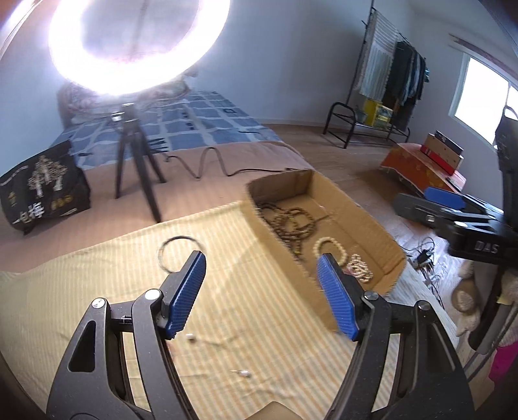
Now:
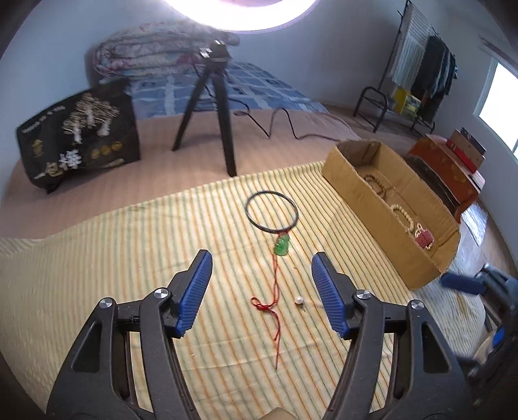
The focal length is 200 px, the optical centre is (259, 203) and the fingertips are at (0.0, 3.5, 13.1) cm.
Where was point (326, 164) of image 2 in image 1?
[243, 203]
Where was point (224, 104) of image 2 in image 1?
[143, 159]
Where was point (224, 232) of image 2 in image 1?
[139, 274]
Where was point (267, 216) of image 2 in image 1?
[175, 261]
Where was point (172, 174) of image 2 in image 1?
[109, 222]
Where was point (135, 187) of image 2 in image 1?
[83, 234]
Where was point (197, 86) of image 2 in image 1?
[121, 142]
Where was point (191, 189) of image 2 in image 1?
[119, 237]
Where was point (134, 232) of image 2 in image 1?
[79, 271]
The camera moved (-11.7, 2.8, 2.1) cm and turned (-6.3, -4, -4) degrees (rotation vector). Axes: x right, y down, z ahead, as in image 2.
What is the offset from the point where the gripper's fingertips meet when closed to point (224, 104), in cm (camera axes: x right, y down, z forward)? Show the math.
In image 1: (143, 159)
Lens distortion: too large to triangulate
Depth by eye ≈ 25.5 cm
Right of the camera ≈ -5.0 cm
Down from the camera ≈ -14.1 cm
From the fingertips = (right, down, depth) − fingertips = (-5.0, -14.1, 25.5) − (0.0, 3.5, 13.1) = (-5.0, -17.6, 12.4) cm
Between the fingers? no
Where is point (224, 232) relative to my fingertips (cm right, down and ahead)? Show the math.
In image 1: (139, 274)
Lens distortion: too large to triangulate
Depth by eye ≈ 23.0 cm
Right of the camera = (x − centre x) × depth ÷ focal length = (224 − 259) × 23.0 ÷ 200 = -4.0 cm
Down from the camera = (y − centre y) × depth ÷ focal length = (232 − 203) × 23.0 ÷ 200 = 3.3 cm
From the fingertips = (right, down, depth) − fingertips = (-4.0, 3.3, 23.0) − (0.0, 3.5, 13.1) = (-4.0, -0.2, 9.9) cm
Between the fingers? no
